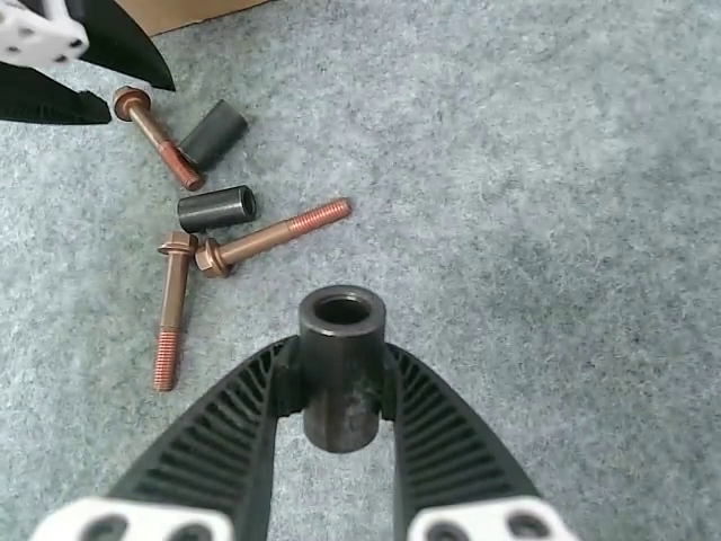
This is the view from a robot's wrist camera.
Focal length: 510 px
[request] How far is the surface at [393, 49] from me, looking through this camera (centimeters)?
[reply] roughly 26.4 cm
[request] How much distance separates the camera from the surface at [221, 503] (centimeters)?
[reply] roughly 7.8 cm
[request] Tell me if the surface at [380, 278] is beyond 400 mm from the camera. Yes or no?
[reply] no
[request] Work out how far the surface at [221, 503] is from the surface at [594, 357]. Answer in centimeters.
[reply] roughly 16.5 cm
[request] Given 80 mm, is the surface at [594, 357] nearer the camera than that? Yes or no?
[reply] no
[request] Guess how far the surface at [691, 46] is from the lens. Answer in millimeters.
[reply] roughly 227 mm
